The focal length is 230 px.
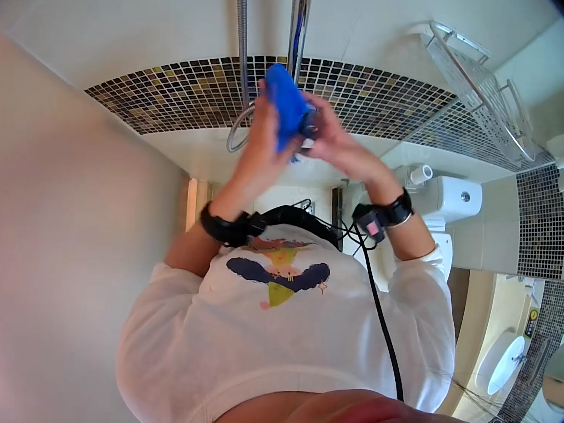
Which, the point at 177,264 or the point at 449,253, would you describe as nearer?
the point at 177,264

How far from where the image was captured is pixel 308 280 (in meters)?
0.268

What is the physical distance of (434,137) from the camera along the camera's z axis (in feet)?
1.987

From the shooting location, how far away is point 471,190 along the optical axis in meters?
0.796

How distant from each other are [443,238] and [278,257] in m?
1.134

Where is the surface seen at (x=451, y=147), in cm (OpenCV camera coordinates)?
(61.7, -23.9, 64.5)

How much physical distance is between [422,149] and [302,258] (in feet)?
2.857

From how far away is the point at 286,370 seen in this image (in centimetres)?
15.1

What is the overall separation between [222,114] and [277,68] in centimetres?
33.8

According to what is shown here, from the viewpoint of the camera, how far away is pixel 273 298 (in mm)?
240

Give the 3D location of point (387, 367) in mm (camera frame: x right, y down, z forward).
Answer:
(107, 152, 171)

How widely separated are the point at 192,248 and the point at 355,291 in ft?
0.816

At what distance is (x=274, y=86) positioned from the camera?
276 mm

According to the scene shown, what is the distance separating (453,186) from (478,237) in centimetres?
48.4

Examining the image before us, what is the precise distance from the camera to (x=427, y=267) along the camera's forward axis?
1.024 feet

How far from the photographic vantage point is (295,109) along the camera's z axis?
0.270 metres

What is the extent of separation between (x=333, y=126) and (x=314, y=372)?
0.276 metres

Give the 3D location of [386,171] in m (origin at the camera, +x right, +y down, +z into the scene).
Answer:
(0.147, -0.057, 0.295)

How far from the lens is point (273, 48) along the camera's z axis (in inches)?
13.37

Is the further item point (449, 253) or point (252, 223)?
point (449, 253)
